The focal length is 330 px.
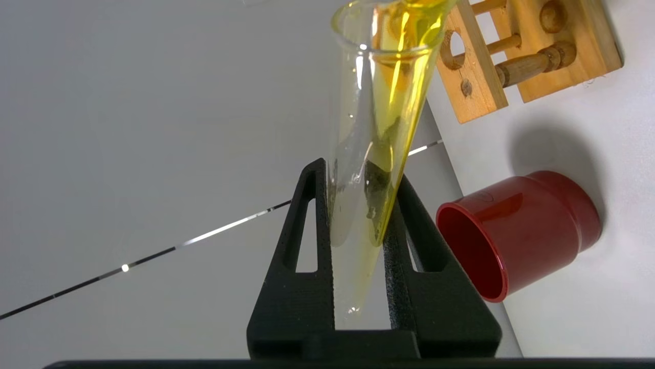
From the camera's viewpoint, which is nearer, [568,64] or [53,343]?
[568,64]

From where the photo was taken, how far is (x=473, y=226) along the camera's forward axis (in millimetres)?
293

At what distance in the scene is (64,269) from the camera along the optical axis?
0.347 meters

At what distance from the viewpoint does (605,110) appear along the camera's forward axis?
8.16 inches

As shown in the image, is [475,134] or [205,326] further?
[205,326]

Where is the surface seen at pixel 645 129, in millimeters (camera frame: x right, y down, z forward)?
(187, -30, 191)

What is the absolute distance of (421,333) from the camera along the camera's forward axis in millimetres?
66

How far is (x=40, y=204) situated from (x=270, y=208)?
24.0 cm

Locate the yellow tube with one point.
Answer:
(376,127)

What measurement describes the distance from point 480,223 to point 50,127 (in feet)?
1.391

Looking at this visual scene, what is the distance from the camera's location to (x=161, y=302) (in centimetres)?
36.3

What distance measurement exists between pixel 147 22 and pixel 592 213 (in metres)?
0.455

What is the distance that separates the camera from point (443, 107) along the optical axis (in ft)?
1.228

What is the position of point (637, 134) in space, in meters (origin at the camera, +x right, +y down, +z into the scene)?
(0.187, -0.029, 0.195)

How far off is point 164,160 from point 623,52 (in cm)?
39.2

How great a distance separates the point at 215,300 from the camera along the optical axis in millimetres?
371

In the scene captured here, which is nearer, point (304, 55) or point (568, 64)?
point (568, 64)

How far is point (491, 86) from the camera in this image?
174 mm
